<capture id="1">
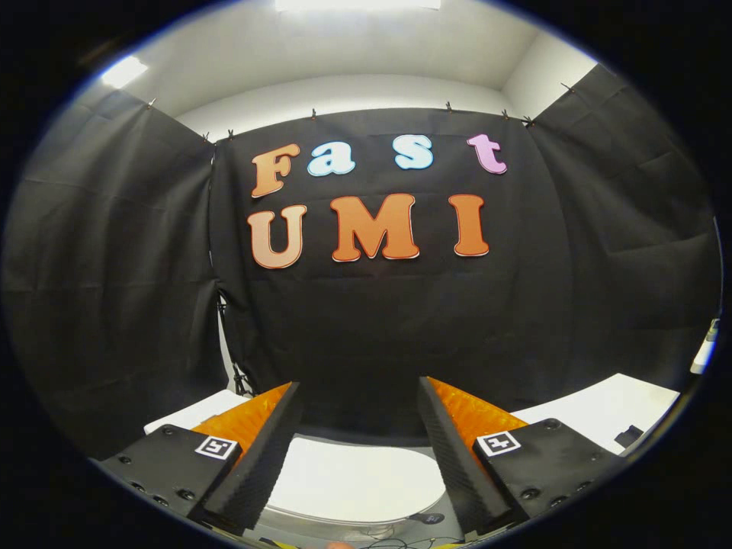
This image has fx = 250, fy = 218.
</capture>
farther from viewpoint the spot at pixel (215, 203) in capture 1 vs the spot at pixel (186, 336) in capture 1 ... The spot at pixel (215, 203) in capture 1.
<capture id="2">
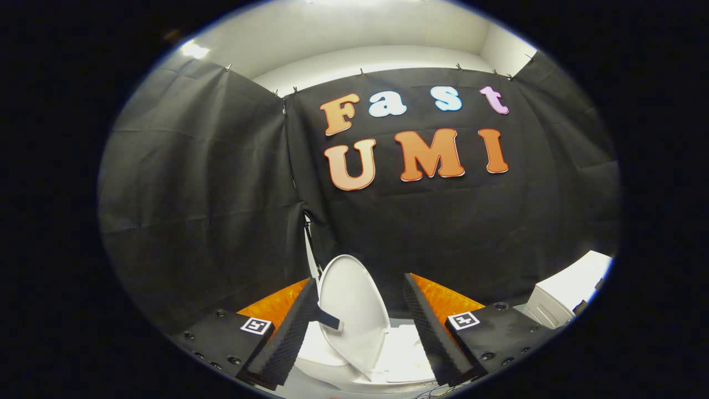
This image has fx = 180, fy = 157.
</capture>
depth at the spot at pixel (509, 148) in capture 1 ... 102.5 cm.
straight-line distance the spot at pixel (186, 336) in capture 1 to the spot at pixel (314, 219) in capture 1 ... 90.7 cm.
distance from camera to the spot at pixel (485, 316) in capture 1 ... 100.9 cm.
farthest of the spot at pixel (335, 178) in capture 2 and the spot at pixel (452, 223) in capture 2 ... The spot at pixel (335, 178) in capture 2.
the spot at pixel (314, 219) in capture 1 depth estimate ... 111.5 cm.
